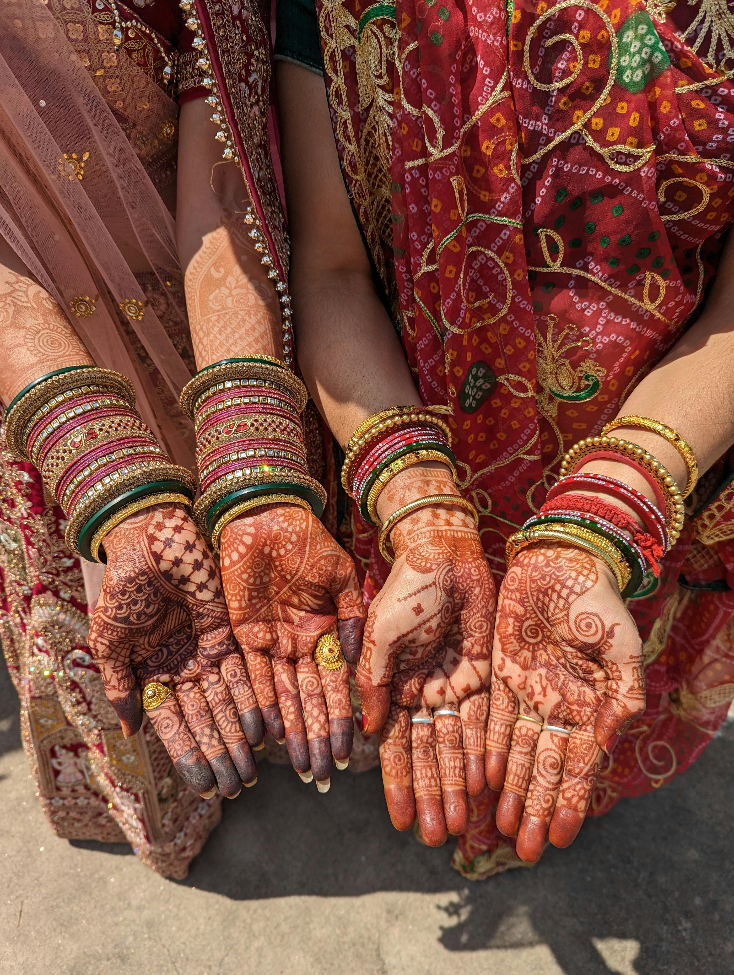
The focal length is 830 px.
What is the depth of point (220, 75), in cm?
44.3
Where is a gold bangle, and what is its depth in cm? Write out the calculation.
Position in the image: (645, 464)
Opposite edges: (580, 440), (684, 513)
Size in pixels = √((684 - 580)² + (513 - 440)²) = 127 px
True size ≈ 7.0 cm
Distance = focal length · true size / size in pixels = 830 · 7.0 / 127 = 45.7 cm
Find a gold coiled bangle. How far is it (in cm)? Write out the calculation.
Position in the image: (575, 540)
Opposite edges: (510, 535), (626, 560)
Size in pixels = √((626 - 510)² + (560 - 535)²) = 119 px
True size ≈ 6.4 cm
Distance = focal length · true size / size in pixels = 830 · 6.4 / 119 = 44.6 cm
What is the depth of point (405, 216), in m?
0.464
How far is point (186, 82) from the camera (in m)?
0.478
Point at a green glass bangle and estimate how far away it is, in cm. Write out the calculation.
Position in the image: (257, 492)
Opposite edges: (209, 510), (313, 491)
Size in pixels = √((313 - 209)² + (510 - 491)²) = 106 px
True size ≈ 5.9 cm
Distance = focal length · true size / size in pixels = 830 · 5.9 / 106 = 46.2 cm
